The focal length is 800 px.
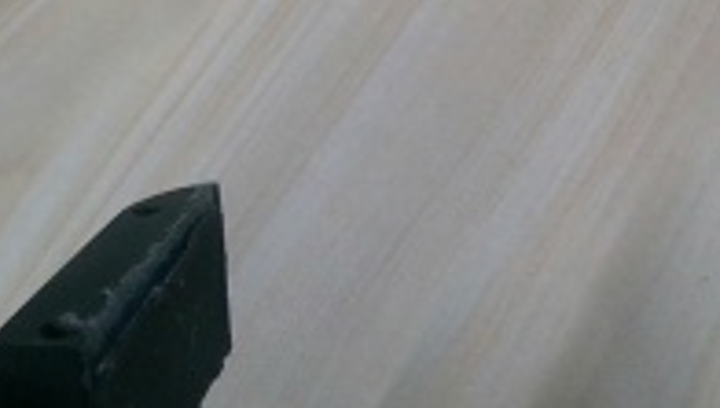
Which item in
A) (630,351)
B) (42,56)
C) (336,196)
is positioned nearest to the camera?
(630,351)

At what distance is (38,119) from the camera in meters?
0.174

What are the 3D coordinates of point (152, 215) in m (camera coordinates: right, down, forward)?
(-0.022, 0.001, 0.088)

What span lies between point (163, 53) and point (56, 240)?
4.6 cm

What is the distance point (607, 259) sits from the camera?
0.145 meters

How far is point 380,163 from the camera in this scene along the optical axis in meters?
0.160

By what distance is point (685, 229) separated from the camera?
0.476ft

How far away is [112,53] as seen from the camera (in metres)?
0.180

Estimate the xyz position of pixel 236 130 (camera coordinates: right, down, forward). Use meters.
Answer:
(-0.025, -0.015, 0.167)

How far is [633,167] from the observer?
0.152 meters

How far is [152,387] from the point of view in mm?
78

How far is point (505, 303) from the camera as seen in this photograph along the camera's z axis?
0.473 ft

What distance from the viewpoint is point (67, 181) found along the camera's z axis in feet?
0.548

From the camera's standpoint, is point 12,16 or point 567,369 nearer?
point 567,369

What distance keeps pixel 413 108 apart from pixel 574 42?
3.8cm

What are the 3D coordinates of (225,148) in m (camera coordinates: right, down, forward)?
(-0.027, -0.011, 0.165)

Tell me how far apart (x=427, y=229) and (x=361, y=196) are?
15mm

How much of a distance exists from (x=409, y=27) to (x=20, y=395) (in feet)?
0.408

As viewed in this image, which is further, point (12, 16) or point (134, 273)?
point (12, 16)

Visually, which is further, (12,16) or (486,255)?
(12,16)

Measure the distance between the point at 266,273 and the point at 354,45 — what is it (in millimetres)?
54

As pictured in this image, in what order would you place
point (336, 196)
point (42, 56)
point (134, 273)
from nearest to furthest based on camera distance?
point (134, 273) → point (336, 196) → point (42, 56)

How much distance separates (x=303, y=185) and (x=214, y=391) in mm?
42
